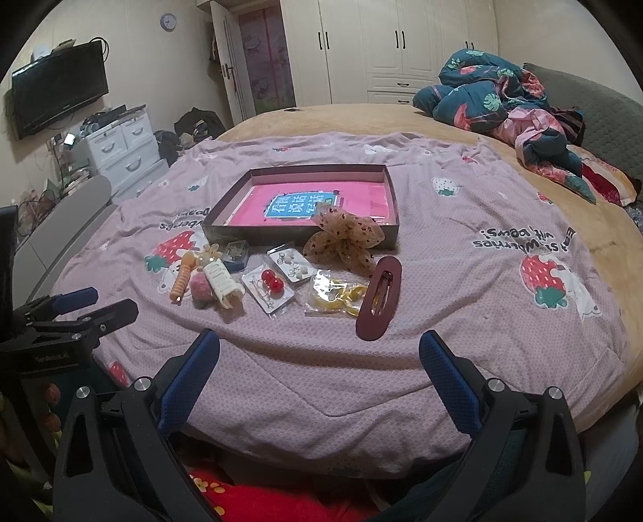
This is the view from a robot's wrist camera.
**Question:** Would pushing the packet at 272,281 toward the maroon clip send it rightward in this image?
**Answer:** yes

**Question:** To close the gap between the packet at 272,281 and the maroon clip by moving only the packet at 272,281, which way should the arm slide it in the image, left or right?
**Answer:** right

